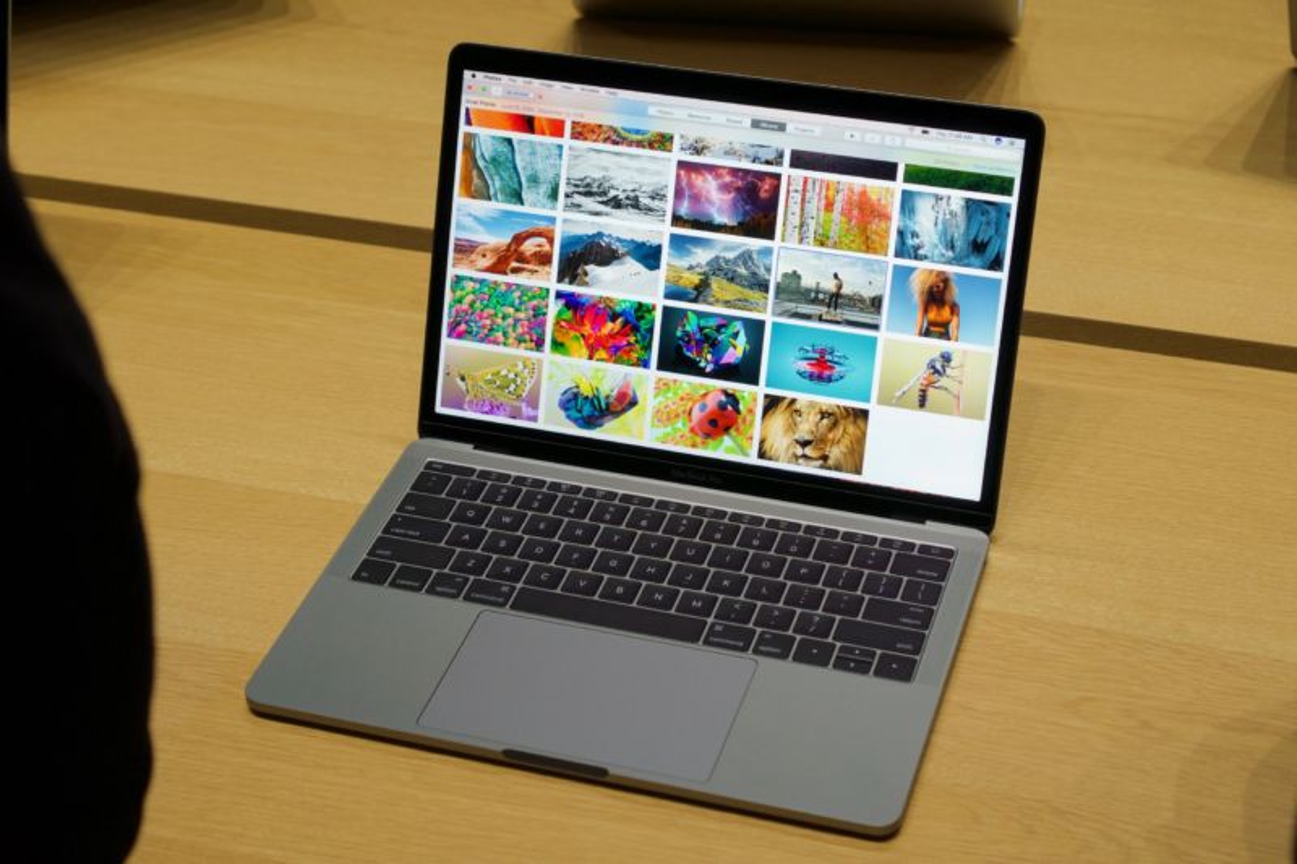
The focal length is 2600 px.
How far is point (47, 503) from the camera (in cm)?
85.9
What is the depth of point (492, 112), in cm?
133.0
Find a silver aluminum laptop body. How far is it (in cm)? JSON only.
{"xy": [616, 668], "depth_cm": 119.5}
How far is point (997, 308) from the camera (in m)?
1.274
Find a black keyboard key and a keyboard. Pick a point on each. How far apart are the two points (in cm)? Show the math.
Black keyboard key: at (610, 615), depth ≈ 122.2 cm
Keyboard: at (663, 568), depth ≈ 124.8 cm
Offset in the image plane ≈ 3.3 cm
Depth offset = 124.8 − 122.2 = 2.6 cm
Distance = √(offset in the image plane² + depth offset²) = √(3.3² + 2.6²) = 4.2 cm
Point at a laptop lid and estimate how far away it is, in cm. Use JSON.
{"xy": [731, 279], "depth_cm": 130.5}
